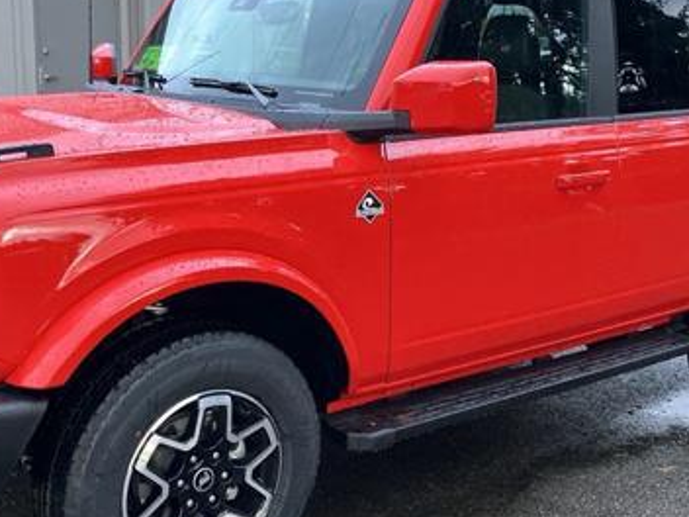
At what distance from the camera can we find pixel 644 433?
4.76 m

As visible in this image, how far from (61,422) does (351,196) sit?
1084 millimetres

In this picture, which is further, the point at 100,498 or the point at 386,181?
the point at 386,181

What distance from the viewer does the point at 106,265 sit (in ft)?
8.84

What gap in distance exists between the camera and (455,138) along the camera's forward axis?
3.48 meters

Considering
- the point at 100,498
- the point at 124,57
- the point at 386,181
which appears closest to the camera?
the point at 100,498

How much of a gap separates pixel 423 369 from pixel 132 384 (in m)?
1.18

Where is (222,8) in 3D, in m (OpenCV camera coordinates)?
(-0.48, -0.97, 4.14)

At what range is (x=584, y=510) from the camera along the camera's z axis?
12.9 feet

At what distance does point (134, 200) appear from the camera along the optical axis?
274cm

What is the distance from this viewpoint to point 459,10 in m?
3.58

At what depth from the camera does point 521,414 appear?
5.01 meters

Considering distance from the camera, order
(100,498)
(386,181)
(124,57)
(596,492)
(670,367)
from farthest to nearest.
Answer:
(124,57) → (670,367) → (596,492) → (386,181) → (100,498)

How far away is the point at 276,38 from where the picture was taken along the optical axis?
3784mm

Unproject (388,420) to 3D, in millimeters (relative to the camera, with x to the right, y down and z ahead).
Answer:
(145, 534, 3452)

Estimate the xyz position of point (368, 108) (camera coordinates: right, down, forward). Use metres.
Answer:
(0.07, -0.47, 3.34)

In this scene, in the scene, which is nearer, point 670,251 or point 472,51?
point 472,51

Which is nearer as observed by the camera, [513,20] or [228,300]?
[228,300]

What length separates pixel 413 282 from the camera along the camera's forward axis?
11.2 feet

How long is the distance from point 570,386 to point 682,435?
3.47ft

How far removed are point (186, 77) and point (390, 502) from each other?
177 centimetres

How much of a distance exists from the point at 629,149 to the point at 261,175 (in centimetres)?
171

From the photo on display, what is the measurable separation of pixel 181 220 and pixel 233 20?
144 cm
